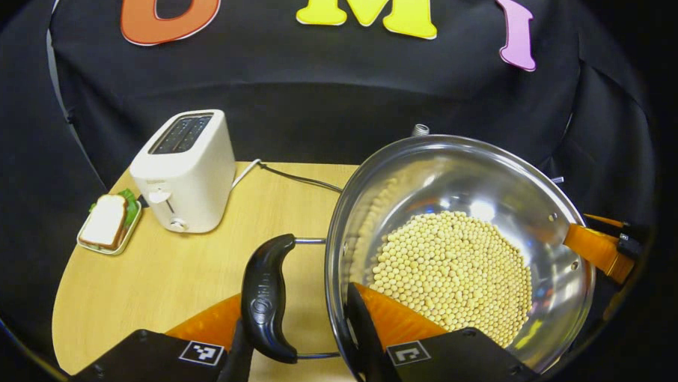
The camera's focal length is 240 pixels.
Between the wooden table at (173, 280) and the small tray at (126, 238), the distance is 13.6 centimetres.
Between the black loop handle at (269, 299) and the white toaster at (184, 171), the distance is 25.0 centimetres.
Between the spot at (379, 76) and the spot at (280, 219), the distance is 44.3 centimetres.
